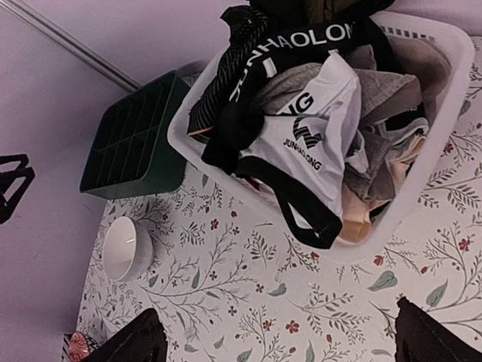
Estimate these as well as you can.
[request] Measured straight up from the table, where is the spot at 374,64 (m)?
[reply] Its height is 0.097 m.
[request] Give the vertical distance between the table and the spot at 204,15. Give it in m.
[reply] Its height is 0.135 m.
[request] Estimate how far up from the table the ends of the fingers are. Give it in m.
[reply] The tips are 0.234 m up.
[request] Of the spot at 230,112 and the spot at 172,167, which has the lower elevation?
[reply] The spot at 172,167 is lower.
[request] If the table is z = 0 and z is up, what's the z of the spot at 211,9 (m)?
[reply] It's 0.142 m up.
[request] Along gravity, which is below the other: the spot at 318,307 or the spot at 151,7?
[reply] The spot at 318,307 is lower.
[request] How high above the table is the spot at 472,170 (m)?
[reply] It's 0.000 m up.
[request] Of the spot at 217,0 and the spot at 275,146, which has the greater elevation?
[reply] The spot at 217,0 is higher.
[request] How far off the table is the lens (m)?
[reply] It's 0.327 m up.
